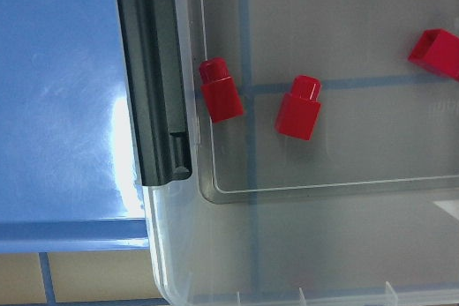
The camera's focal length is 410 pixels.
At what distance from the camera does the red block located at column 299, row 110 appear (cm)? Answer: 37.8 cm
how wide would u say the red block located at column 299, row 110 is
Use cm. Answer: 3.5 cm
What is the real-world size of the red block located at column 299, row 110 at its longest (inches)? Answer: 2.3 in
